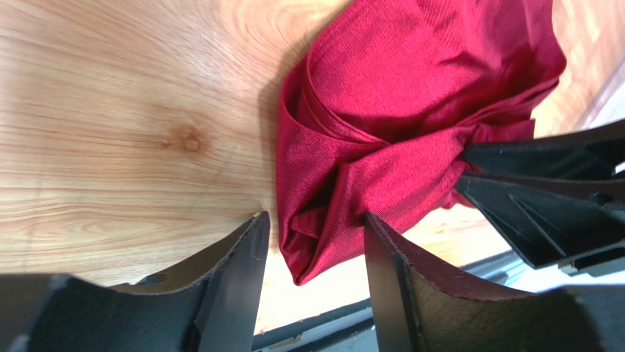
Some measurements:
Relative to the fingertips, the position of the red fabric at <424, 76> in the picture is higher.
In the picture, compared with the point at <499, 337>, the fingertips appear higher.
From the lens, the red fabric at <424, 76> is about 7.1 inches away.
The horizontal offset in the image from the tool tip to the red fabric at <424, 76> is 2.4 inches to the right.
